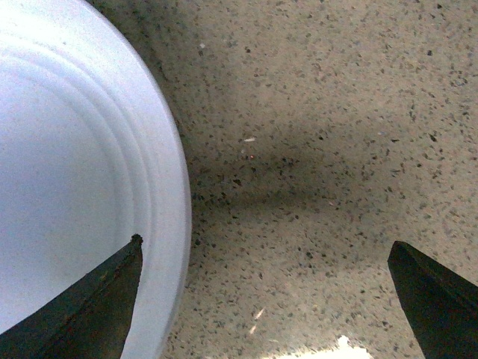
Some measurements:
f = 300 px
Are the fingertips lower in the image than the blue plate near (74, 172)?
Yes

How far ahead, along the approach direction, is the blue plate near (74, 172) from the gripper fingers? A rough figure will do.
Approx. 4 centimetres

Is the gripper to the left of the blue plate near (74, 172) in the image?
No

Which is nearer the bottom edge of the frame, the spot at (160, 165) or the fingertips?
The fingertips

